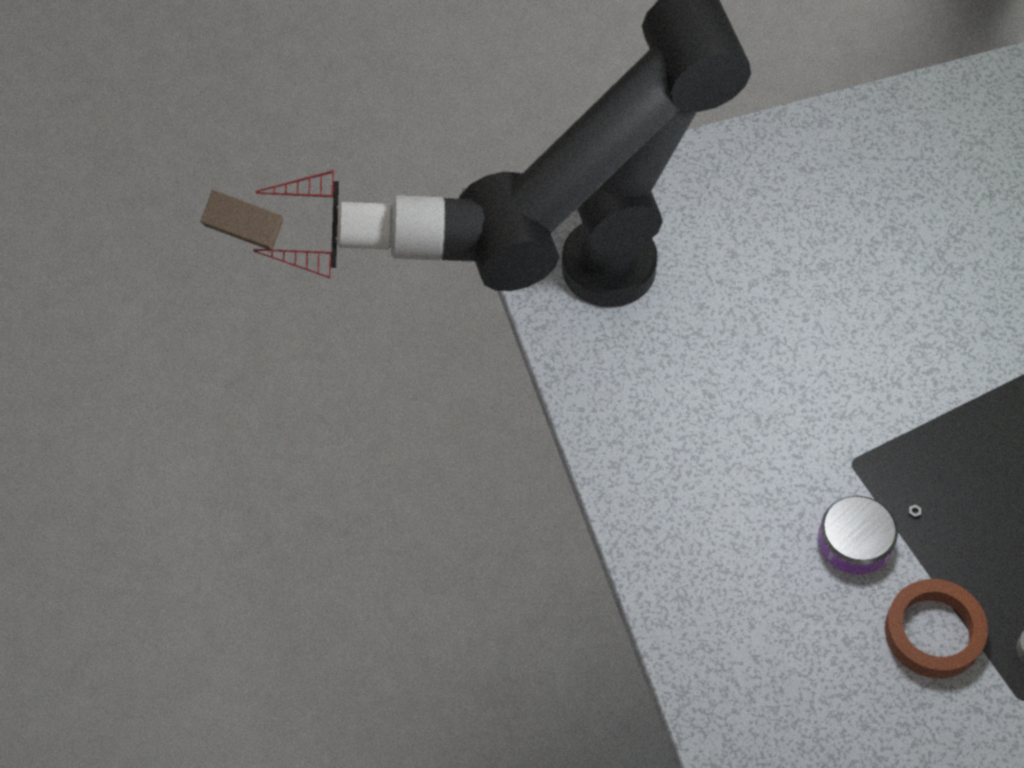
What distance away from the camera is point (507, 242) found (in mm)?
1886

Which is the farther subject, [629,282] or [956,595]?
[629,282]

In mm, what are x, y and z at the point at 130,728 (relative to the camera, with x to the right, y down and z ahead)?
(-594, 536, 2776)

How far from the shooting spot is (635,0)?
3.541 m

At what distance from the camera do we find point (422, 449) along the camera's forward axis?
3.024 m

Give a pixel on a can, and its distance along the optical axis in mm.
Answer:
[857, 535], 1973 mm

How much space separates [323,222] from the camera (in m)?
3.270

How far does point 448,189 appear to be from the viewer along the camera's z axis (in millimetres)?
3306

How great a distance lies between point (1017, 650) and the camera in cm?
193.6

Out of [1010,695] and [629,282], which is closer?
[1010,695]

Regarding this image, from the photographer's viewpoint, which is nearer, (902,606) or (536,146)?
(902,606)

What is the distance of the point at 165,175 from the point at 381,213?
4.987 feet

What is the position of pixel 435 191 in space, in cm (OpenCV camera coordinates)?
(-14.2, -35.7, 330.3)

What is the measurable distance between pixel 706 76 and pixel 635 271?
0.358 metres

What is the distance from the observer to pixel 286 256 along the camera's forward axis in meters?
3.232

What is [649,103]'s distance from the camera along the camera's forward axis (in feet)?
6.145

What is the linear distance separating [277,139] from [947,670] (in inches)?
74.32

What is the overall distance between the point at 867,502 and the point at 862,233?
1.304 ft
